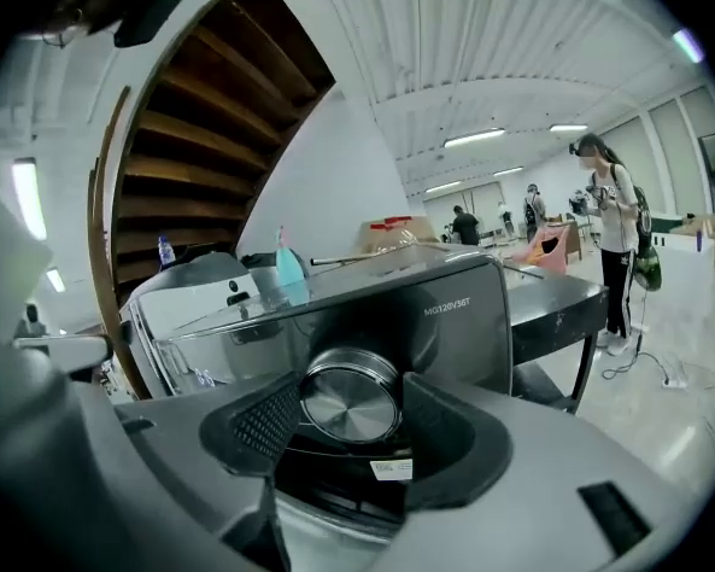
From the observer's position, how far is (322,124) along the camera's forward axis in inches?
53.45

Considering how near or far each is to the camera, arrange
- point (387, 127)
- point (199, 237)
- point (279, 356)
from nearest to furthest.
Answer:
point (279, 356)
point (199, 237)
point (387, 127)

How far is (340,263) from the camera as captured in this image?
3.035 feet

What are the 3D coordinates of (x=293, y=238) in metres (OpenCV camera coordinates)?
(-0.620, -0.466, 1.693)

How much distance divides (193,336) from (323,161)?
1.801 meters

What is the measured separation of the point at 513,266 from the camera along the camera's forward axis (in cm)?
99.6

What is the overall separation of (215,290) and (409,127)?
334.8 cm

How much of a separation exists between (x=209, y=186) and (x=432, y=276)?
5.690 ft

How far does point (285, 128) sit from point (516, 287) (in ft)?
6.919

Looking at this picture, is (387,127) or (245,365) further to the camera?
(387,127)

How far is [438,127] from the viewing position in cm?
238.6

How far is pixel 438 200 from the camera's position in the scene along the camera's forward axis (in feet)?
18.176

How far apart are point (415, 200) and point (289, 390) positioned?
6494 mm

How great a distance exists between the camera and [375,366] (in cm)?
8.8

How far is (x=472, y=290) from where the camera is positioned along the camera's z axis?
0.099m

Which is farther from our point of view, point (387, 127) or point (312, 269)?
point (387, 127)

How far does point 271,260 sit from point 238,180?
945mm

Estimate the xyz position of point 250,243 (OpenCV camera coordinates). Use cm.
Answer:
(-113.4, -45.7, 174.2)

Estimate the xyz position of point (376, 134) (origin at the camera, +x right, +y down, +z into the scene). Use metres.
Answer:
(0.224, -1.692, 1.704)

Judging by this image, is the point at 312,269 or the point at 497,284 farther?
the point at 312,269

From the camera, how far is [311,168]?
148.9cm

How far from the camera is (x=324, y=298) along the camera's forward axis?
0.105 m

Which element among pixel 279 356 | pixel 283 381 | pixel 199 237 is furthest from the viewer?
pixel 199 237
